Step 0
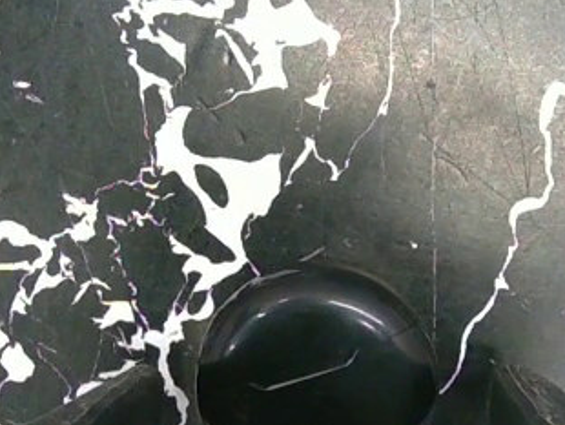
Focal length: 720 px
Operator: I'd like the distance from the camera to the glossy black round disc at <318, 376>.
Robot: 13.8 cm
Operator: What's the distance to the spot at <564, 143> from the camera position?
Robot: 14.6 cm
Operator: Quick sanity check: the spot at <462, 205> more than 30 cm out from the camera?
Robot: no
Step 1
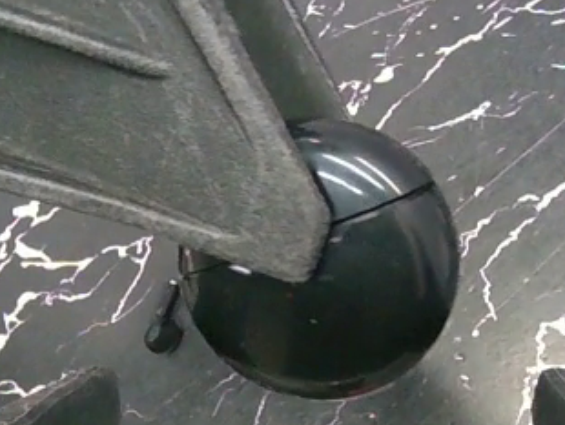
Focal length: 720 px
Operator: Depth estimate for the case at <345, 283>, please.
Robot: 11.3 cm
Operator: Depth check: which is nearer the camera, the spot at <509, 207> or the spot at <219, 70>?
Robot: the spot at <219, 70>
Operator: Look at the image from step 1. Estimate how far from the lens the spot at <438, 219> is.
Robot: 11.5 cm
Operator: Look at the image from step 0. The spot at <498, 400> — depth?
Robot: 13.3 cm
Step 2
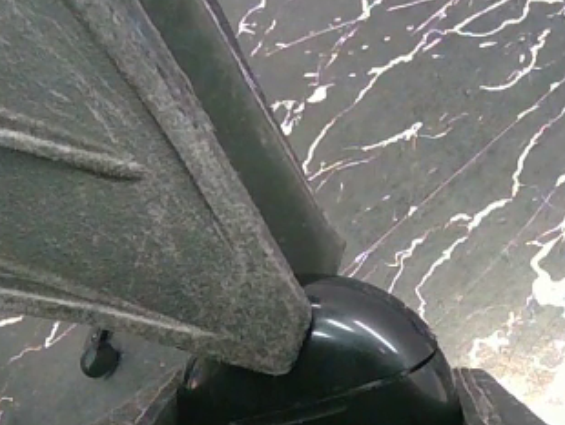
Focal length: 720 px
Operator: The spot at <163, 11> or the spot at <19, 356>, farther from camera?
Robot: the spot at <19, 356>
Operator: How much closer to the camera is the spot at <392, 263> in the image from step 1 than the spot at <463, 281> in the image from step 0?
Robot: 3.9 cm
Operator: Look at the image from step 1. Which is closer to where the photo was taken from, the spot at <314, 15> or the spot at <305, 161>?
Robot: the spot at <305, 161>
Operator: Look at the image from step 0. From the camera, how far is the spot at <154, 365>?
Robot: 15.9 cm
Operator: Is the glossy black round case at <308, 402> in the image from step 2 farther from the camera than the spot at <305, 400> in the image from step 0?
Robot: no
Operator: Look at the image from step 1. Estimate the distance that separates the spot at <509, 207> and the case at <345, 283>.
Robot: 18.8 cm
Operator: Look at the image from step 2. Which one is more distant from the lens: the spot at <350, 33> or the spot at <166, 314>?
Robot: the spot at <350, 33>
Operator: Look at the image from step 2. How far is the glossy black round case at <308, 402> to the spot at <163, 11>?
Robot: 6.4 cm
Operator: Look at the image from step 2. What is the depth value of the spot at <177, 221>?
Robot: 10.1 cm
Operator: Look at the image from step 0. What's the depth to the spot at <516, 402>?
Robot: 11.8 cm
